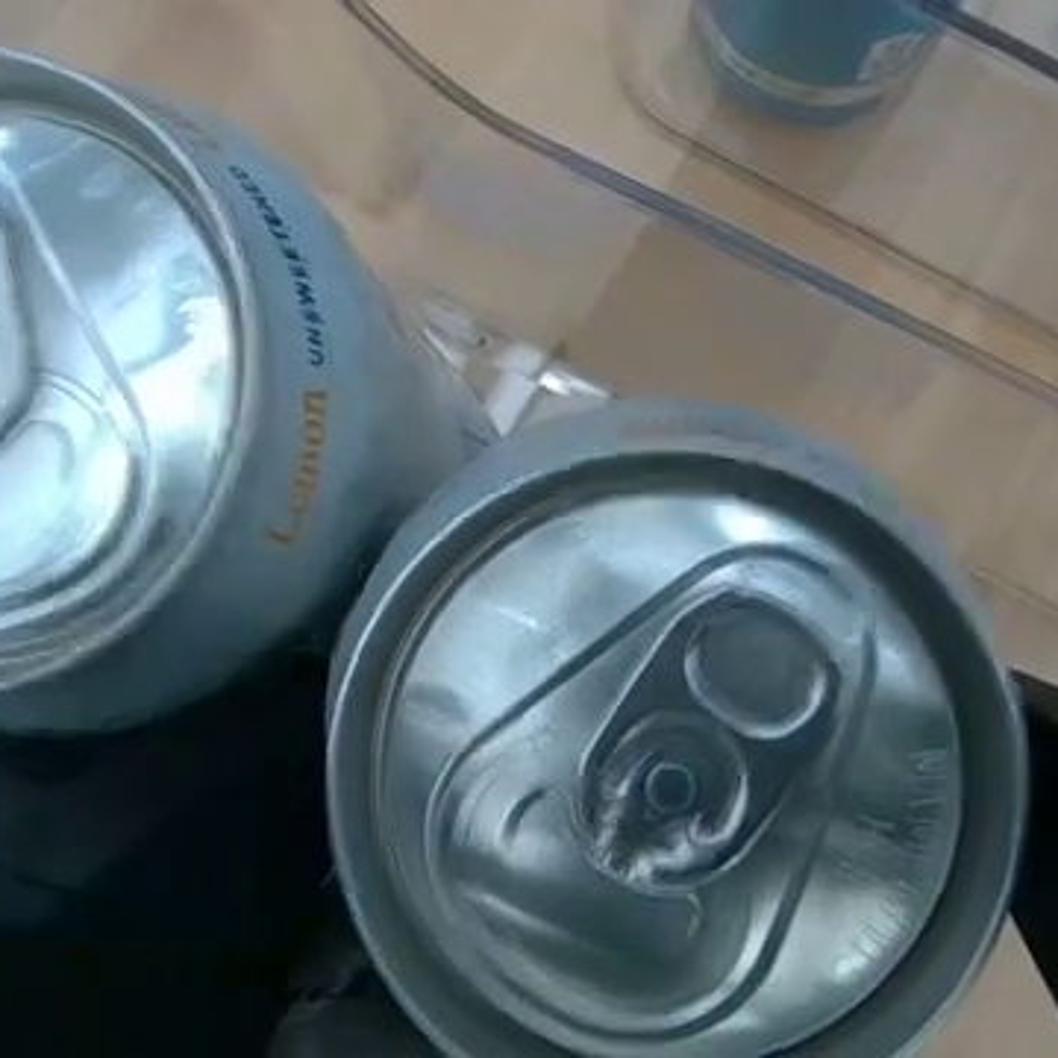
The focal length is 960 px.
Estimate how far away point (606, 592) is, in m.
0.08
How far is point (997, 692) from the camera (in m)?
0.08
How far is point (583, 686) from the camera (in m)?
0.08
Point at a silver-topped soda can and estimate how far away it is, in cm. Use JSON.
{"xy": [677, 745], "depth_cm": 7.9}
